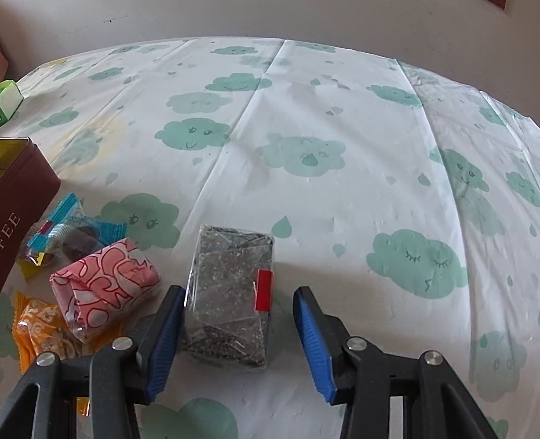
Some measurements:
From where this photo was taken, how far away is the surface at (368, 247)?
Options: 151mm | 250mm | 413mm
151mm
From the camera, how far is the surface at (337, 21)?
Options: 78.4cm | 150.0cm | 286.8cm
78.4cm
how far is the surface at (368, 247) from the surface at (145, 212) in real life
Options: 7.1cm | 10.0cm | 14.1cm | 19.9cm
14.1cm
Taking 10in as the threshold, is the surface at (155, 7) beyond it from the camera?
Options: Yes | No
Yes
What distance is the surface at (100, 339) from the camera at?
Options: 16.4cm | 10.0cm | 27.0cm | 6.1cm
10.0cm
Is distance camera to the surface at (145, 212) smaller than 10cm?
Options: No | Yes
No
